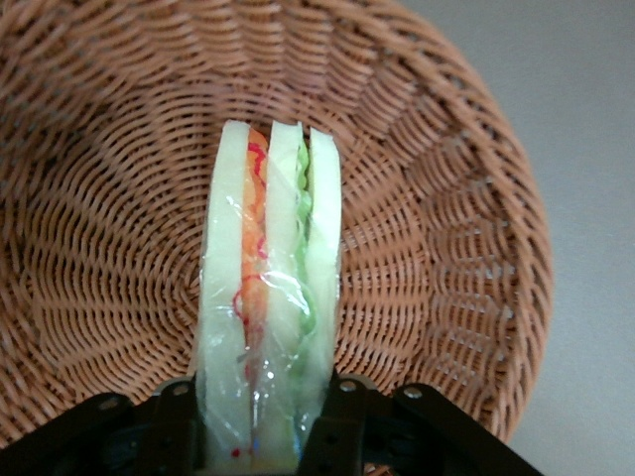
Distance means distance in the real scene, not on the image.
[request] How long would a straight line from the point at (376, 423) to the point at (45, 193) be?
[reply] approx. 192 mm
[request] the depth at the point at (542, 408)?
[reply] approx. 236 mm
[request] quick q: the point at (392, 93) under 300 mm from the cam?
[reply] yes
